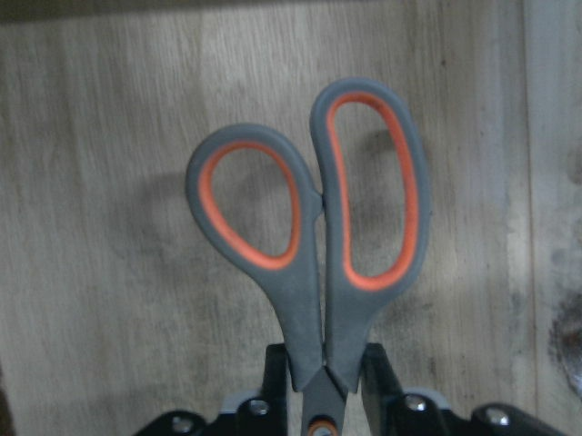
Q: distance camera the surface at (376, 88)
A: approx. 142 millimetres
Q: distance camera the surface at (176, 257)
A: approx. 171 millimetres
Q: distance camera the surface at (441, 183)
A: approx. 178 millimetres
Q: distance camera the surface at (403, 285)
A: approx. 138 millimetres
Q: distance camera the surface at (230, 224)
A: approx. 172 millimetres
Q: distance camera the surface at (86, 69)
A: approx. 159 millimetres
